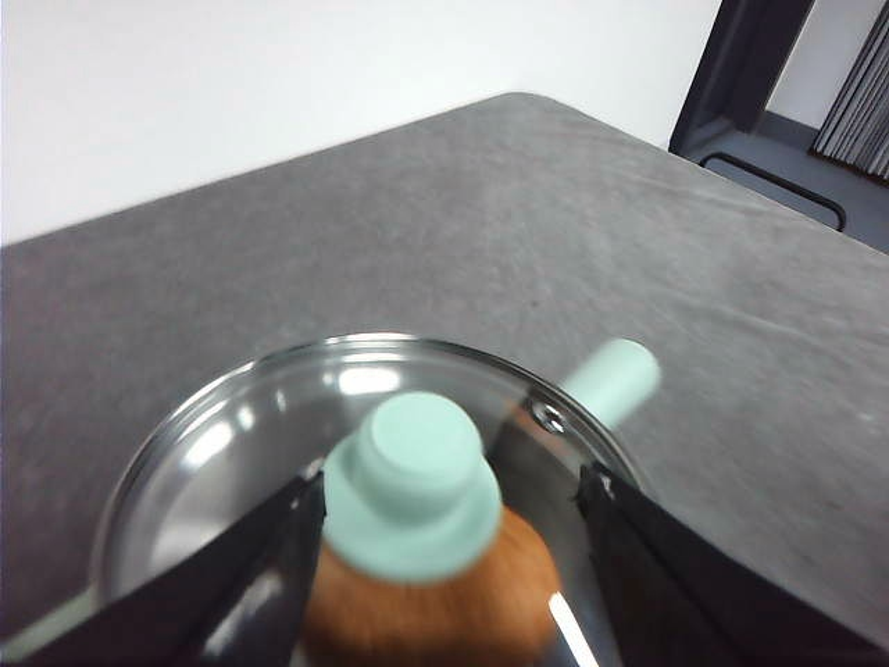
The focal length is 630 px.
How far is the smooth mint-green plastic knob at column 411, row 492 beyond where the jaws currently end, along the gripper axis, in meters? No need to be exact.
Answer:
0.02 meters
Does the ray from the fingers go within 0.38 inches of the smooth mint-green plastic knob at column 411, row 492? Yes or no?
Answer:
no
